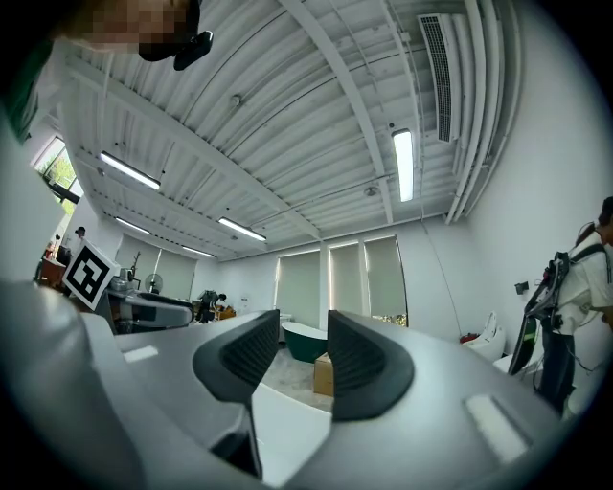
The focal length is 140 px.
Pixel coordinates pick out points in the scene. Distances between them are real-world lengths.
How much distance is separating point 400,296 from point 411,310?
336 mm

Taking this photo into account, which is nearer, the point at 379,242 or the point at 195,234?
the point at 379,242

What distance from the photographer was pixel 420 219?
2512mm

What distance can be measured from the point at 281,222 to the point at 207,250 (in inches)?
126.77

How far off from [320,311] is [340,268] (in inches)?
43.25

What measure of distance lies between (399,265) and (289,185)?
8.532 ft

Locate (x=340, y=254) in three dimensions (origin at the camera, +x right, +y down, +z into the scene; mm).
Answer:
(957, 374, 3417)

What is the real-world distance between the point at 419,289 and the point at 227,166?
3.694 metres

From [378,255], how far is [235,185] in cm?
310.3

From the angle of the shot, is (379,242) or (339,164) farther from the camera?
(379,242)

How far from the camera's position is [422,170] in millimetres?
1595

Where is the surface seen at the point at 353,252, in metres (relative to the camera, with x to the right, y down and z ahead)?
(1.226, 0.313, 3.223)

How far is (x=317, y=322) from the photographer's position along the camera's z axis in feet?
9.958

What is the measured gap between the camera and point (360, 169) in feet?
5.973

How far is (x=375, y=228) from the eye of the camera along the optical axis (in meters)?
2.825

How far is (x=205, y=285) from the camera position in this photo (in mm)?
4909

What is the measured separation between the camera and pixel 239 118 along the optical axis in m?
1.198

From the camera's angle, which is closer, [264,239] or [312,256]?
[264,239]

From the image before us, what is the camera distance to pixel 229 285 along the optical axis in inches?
188.85

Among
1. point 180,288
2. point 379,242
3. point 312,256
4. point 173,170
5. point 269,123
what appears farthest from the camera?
point 180,288

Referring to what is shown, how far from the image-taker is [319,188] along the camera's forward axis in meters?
2.213

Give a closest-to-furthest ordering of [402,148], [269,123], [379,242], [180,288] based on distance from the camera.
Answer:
1. [402,148]
2. [269,123]
3. [379,242]
4. [180,288]

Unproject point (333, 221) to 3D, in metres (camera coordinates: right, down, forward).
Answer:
(0.719, -0.379, 3.111)
